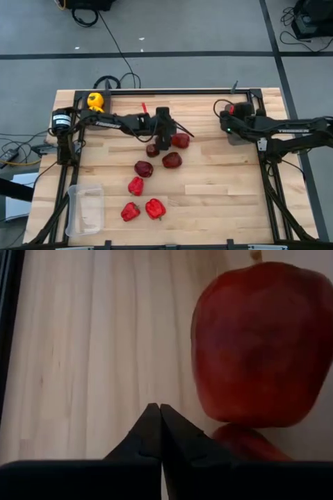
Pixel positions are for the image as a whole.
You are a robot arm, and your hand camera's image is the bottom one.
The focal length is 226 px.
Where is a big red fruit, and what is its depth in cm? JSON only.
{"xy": [266, 347], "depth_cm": 9.8}
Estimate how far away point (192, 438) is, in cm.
7.1
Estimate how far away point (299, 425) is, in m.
0.140
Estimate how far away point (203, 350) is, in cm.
11.8
